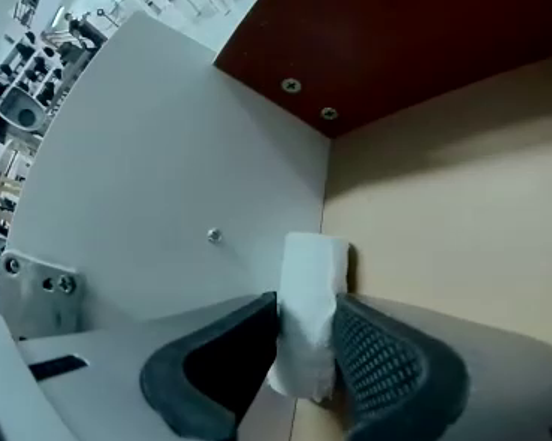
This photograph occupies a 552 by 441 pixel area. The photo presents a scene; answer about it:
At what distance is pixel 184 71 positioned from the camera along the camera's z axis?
10.4 centimetres

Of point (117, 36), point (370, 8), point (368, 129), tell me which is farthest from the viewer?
point (368, 129)

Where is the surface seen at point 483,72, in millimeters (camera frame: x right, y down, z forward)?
(99, -68, 66)

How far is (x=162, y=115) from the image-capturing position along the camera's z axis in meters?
0.101

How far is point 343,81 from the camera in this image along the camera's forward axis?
10.3cm

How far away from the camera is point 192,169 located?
0.111 meters

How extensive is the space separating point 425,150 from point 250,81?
4.23 inches

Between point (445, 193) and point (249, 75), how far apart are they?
0.123 meters

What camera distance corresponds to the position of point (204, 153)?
0.114m

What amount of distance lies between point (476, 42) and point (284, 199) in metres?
0.132

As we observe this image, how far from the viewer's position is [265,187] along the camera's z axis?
0.135 m

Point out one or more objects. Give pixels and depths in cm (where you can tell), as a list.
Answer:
- tan wooden floor (542,184)
- white side wall (165,172): 10.4 cm

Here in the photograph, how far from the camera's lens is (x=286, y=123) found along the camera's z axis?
141 mm

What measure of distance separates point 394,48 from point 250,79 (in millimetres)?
81

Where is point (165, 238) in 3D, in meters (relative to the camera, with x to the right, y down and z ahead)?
(-0.053, 0.009, 0.105)

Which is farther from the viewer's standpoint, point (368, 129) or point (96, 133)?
point (368, 129)

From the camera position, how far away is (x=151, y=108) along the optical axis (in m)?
0.098

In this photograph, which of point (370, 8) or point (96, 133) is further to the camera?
point (96, 133)
